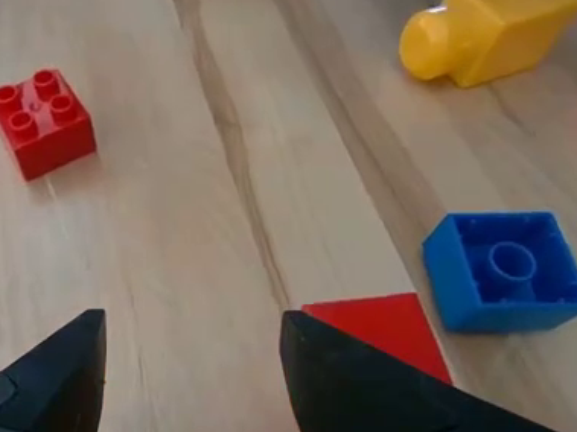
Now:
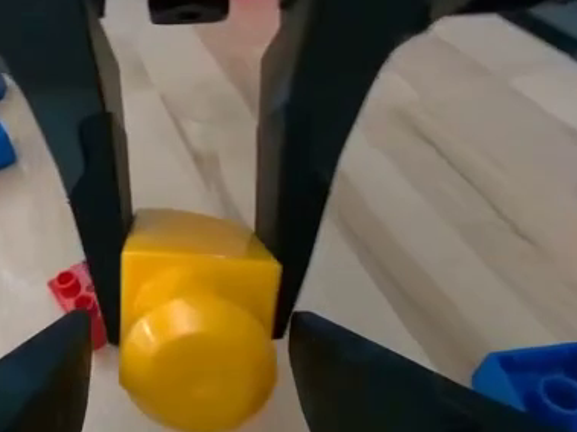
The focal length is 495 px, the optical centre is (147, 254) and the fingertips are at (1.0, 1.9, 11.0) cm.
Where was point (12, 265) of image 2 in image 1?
out of view
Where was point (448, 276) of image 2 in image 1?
[423, 145]
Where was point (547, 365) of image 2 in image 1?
[503, 232]
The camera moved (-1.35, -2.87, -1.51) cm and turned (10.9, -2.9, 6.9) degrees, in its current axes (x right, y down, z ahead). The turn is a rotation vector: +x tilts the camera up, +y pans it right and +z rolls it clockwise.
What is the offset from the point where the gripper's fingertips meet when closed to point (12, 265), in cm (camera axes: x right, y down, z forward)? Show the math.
In image 1: out of view, so can't triangulate
Depth ~ 25.2 cm
Right of the camera = (x - centre x) * depth / focal length = (12 - 147) * 25.2 / 495 = -6.9 cm
Down from the camera = (y - centre y) * depth / focal length = (265 - 254) * 25.2 / 495 = 0.6 cm
Offset = (right, down, depth) - fingertips = (-6.9, 0.6, 25.2) - (1.0, 1.9, 11.0) = (-7.9, -1.3, 14.2) cm
If I closed now, would that point be between the fingertips? no
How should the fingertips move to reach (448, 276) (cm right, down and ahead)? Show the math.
In image 1: (423, 145)
Lens distortion: small
With the camera's turn undone = (423, 145) rotated by (-10.9, 2.9, -6.9) degrees = (438, 205)
Shift in y = 205 - 276 = -71 px
Pixels from centre = 205 - 254 = -49 px
Depth = (focal length * move down - pixels from centre * move ahead) / shift = (495 * (-2.87) - (-49) * (-1.51)) / (-71) = (-1420.65 - 73.99) / (-71) = -1494.64 / (-71) = 21.1 cm
Right of the camera = (x - centre x) * depth / focal length = (448 - 147) * 21.1 / 495 = 12.8 cm
Down from the camera = (y - centre y) * depth / focal length = (276 - 254) * 21.1 / 495 = 0.9 cm
Offset = (right, down, depth) - fingertips = (12.8, 0.9, 21.1) - (1.0, 1.9, 11.0) = (11.8, -1.0, 10.1) cm
If I closed now, would that point be between the fingertips? no
